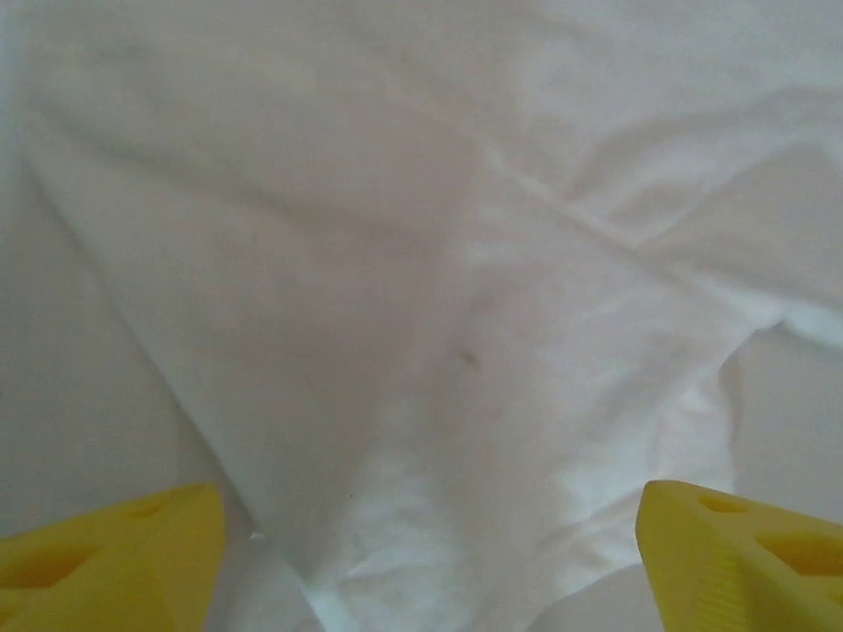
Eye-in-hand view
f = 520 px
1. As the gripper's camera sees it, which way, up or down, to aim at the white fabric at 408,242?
up
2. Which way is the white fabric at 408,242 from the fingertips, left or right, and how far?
6mm to the left
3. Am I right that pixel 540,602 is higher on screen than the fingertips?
no
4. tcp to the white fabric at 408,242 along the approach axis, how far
74mm
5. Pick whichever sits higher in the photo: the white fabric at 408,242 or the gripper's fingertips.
the white fabric at 408,242
